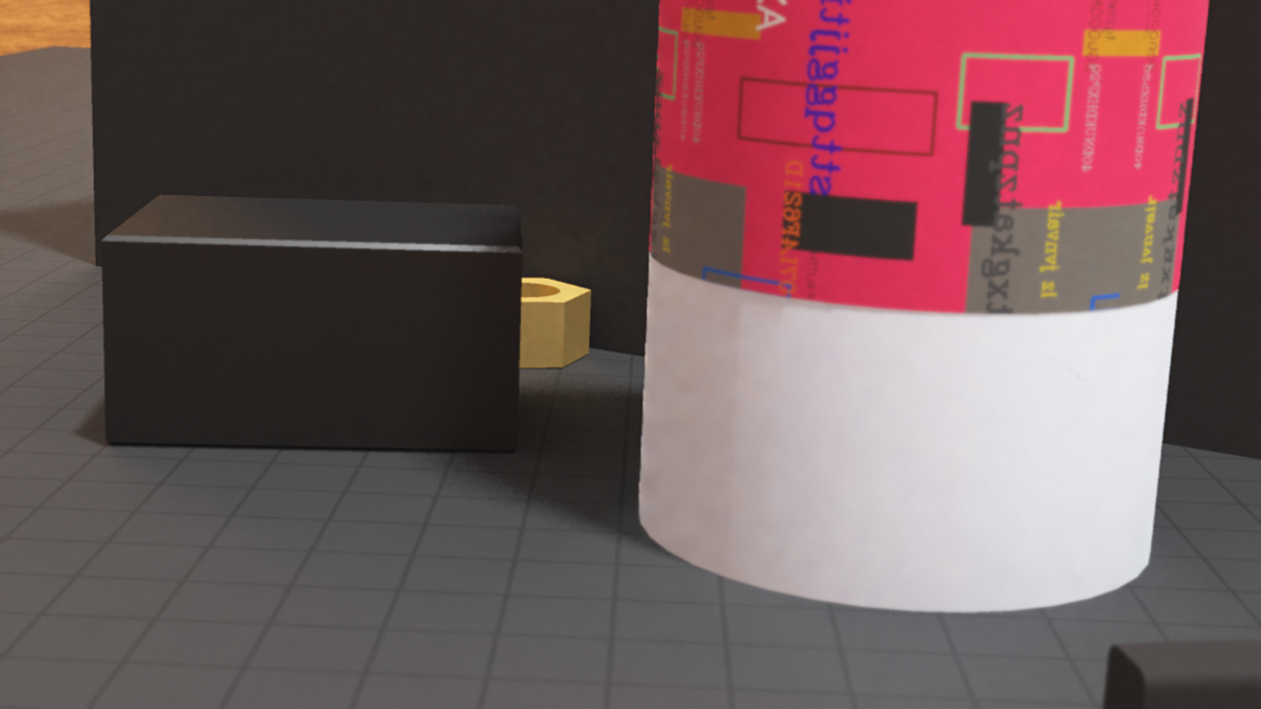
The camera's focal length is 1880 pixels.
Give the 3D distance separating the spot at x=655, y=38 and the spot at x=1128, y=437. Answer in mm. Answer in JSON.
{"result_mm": 155}
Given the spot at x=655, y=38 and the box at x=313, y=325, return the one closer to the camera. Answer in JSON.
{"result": "box at x=313, y=325"}
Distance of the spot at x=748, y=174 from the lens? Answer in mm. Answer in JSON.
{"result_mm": 244}
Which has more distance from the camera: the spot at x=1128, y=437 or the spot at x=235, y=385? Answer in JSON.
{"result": "spot at x=235, y=385"}
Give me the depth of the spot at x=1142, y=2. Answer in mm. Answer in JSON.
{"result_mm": 236}
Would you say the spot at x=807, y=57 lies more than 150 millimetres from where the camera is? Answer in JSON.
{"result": true}
